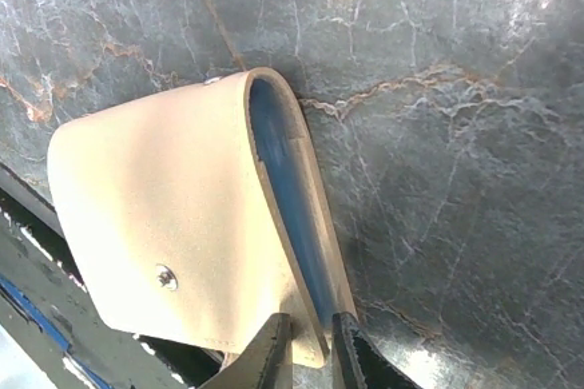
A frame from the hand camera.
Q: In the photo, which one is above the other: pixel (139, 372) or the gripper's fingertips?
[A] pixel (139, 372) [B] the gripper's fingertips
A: B
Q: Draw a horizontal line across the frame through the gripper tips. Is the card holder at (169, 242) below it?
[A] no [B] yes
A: A
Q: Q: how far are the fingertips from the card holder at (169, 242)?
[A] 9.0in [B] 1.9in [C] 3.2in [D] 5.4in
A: B
